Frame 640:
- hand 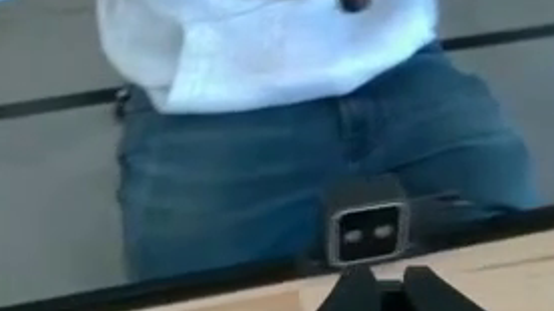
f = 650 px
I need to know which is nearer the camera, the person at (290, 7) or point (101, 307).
Point (101, 307)
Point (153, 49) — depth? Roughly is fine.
Around 24 in
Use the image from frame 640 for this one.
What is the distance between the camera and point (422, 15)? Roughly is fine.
Around 25 in
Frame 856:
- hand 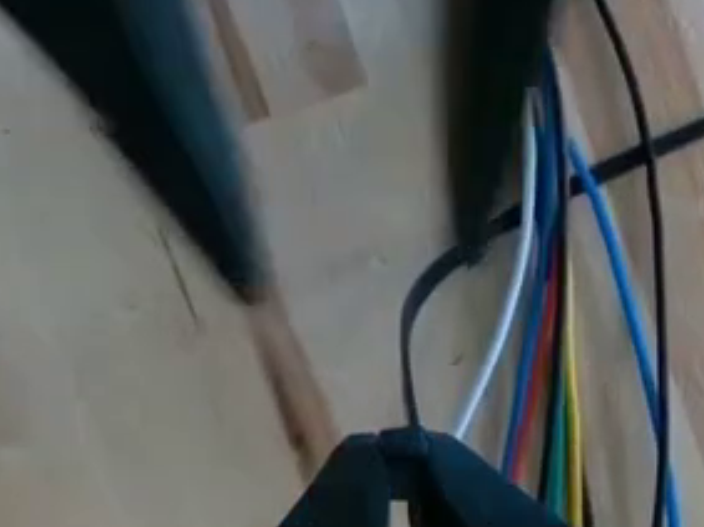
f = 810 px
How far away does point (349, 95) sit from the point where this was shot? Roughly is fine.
Around 7 in
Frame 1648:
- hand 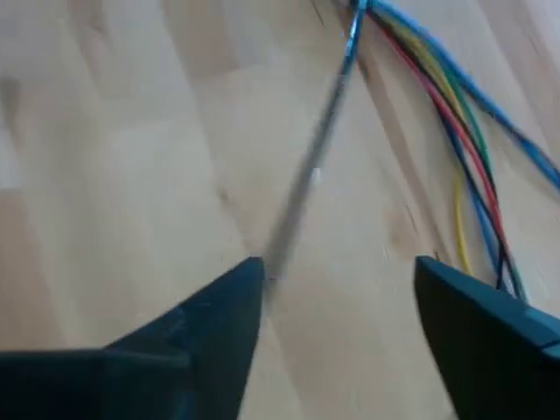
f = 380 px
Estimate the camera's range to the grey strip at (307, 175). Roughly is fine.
Around 7 in
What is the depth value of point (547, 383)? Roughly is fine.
Around 2 in
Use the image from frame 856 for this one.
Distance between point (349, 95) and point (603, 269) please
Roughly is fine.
Around 3 in
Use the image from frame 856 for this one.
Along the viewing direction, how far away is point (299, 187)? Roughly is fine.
Around 7 in
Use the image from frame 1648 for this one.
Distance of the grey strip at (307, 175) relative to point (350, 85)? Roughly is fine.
Around 2 in
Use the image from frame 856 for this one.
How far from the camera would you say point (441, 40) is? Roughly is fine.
Around 7 in
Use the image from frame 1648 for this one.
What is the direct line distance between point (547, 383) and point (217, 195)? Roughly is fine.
Around 6 in
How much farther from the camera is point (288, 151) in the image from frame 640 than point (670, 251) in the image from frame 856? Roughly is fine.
17 in
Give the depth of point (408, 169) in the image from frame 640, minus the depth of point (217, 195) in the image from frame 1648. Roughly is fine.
16 in
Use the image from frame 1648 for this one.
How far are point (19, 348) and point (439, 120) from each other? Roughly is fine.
Around 9 in
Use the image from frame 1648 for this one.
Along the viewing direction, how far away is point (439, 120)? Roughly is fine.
Around 8 in
